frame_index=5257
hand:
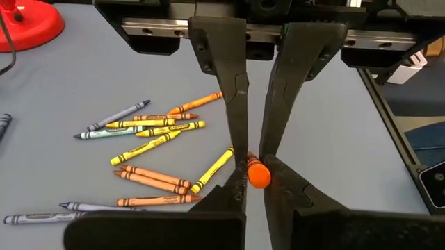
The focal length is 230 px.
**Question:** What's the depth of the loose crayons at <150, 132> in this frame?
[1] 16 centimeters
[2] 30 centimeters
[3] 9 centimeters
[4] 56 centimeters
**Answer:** 2

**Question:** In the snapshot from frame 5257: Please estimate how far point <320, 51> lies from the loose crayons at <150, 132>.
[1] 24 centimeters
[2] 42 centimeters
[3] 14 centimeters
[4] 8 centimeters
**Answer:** 1

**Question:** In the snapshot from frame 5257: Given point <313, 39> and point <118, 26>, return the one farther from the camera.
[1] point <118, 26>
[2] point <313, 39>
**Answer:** 1

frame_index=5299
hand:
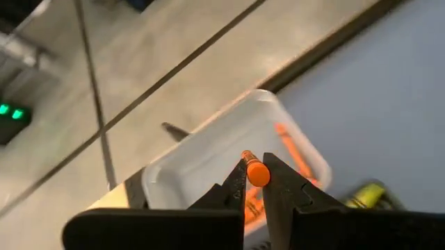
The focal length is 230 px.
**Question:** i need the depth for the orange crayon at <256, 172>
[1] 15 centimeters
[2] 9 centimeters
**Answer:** 2

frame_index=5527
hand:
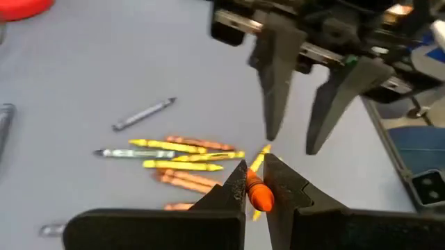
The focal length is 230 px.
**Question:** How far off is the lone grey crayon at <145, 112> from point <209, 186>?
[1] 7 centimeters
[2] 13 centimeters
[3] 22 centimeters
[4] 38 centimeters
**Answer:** 2

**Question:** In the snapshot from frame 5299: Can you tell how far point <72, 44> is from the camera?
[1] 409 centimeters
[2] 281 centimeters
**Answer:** 2

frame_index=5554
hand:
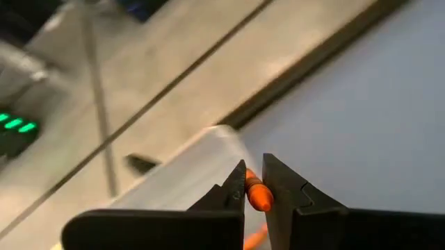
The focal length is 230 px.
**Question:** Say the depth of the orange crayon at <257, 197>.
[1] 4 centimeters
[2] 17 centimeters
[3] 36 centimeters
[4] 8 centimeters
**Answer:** 4

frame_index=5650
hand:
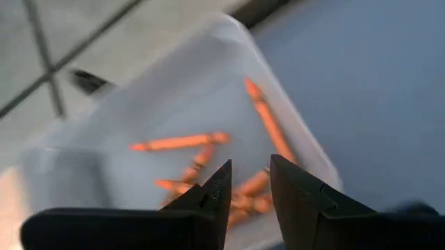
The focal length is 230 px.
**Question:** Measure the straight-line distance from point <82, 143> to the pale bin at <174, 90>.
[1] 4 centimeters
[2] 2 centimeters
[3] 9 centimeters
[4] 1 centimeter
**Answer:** 3

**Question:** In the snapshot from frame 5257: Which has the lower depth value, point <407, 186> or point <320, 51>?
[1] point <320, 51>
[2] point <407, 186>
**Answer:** 1

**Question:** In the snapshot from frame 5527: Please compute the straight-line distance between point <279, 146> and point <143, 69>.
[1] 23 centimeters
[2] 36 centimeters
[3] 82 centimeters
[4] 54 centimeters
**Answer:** 1

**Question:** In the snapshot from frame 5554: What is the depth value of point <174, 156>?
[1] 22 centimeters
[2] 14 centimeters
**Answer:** 1

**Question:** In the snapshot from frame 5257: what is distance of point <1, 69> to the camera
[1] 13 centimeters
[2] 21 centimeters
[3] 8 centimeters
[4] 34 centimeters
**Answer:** 4

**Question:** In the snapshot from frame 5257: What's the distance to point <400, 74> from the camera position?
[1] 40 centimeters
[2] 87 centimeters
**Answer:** 2

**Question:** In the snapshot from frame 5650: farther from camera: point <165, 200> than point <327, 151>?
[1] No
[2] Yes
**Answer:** 2

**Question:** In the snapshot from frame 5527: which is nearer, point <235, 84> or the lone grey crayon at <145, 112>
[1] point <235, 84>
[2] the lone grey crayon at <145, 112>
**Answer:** 2

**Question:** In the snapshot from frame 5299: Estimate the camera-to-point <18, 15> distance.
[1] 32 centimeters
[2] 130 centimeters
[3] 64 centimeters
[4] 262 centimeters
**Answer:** 4

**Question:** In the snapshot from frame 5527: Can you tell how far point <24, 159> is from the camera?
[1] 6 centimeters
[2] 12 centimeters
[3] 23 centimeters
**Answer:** 3

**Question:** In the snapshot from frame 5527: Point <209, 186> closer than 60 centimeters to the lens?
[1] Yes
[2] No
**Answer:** 1

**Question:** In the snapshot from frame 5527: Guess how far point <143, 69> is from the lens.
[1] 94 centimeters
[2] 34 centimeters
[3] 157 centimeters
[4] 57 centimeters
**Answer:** 2

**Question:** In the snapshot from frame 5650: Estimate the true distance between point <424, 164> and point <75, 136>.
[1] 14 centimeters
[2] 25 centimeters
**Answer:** 2

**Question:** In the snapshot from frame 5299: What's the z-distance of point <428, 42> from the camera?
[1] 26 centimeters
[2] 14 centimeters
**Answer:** 1

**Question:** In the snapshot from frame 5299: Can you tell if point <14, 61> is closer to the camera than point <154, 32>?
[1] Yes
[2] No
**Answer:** 2

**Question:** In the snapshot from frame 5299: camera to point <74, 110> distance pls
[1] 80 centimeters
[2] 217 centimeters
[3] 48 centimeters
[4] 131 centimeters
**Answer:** 2

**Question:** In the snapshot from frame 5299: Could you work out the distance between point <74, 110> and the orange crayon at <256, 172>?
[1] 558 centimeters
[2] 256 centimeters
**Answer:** 2

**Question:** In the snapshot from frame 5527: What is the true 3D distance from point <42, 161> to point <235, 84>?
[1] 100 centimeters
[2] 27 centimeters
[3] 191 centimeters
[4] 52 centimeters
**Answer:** 2

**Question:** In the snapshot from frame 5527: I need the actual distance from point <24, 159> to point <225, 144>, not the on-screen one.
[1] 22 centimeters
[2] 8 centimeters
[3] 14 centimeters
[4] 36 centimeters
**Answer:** 1

